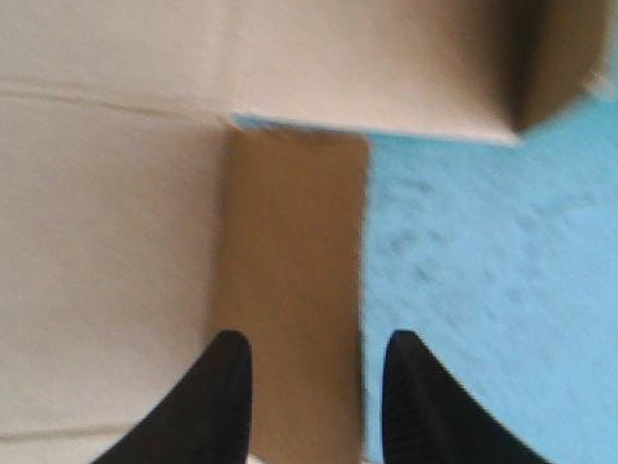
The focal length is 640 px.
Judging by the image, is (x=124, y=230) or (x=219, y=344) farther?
(x=124, y=230)

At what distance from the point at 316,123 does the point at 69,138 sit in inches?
2.96

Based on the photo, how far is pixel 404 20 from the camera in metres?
0.217

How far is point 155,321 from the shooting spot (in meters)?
0.196

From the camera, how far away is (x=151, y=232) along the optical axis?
19.3 cm

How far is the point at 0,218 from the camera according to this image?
178mm

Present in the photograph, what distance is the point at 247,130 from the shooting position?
19.4 centimetres

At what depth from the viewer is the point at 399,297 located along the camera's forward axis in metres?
0.226

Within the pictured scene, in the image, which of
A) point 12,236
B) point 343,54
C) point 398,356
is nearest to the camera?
point 398,356

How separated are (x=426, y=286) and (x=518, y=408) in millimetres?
64

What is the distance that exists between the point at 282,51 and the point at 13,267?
0.333ft

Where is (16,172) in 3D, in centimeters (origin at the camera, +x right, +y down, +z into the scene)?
(-8.0, -1.6, 17.7)

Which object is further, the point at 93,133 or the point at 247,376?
the point at 93,133

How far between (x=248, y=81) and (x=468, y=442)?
142 mm

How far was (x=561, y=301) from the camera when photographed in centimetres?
25.2

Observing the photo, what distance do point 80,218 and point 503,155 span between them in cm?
14.9

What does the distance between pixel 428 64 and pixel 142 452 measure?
0.176 m

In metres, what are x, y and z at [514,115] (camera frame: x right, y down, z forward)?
(0.076, -0.043, 0.237)

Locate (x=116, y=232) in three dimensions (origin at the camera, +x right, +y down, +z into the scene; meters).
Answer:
(-0.056, 0.000, 0.189)

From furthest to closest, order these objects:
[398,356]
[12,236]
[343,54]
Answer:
[343,54], [12,236], [398,356]

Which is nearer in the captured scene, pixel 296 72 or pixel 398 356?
pixel 398 356

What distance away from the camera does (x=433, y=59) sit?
0.222 m

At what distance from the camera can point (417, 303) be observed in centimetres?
22.9
